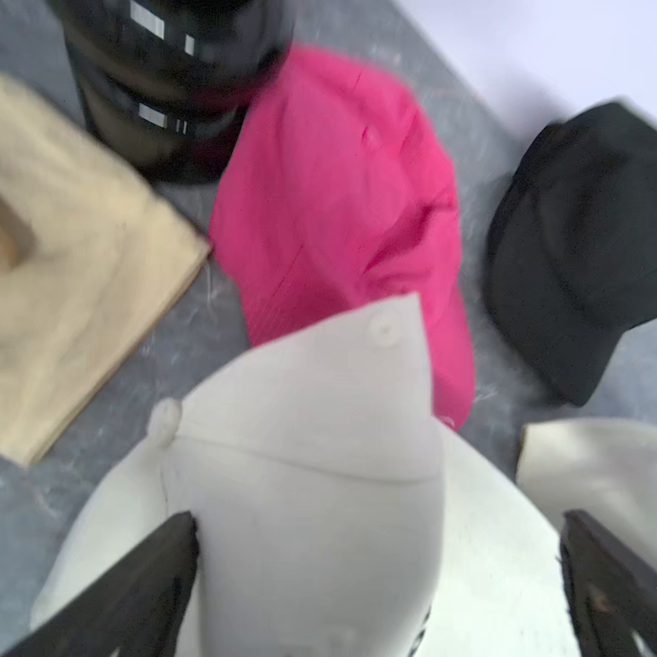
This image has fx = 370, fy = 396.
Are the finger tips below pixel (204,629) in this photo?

No.

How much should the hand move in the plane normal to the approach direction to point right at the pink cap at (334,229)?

Move 0.8 in to the left and 1.3 in up.

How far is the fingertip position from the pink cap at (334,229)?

Looks like 6.8 in.

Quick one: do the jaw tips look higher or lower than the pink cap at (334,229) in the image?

The jaw tips are lower in the image.

